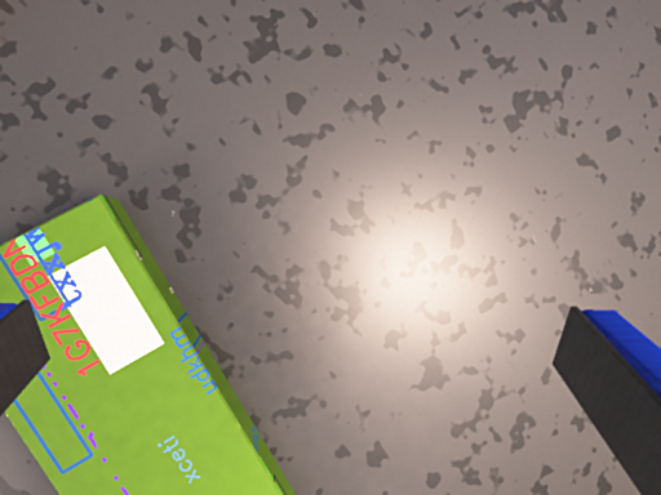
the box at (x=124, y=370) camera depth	0.15 meters
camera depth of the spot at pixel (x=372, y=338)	0.19 meters
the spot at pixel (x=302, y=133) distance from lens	0.18 meters
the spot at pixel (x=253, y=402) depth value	0.18 meters
